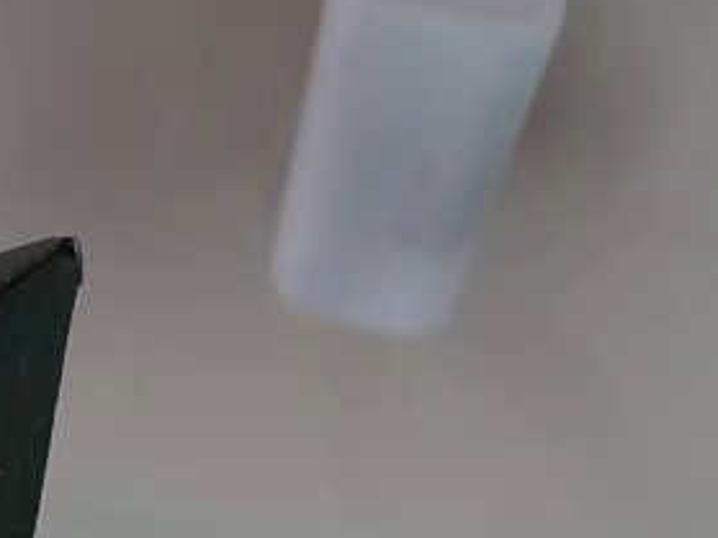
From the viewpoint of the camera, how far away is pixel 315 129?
0.114 m

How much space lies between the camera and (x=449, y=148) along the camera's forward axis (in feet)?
0.371

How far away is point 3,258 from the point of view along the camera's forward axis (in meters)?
0.092

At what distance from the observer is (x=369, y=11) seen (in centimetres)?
10.0

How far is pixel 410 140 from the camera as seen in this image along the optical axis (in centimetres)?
11.3
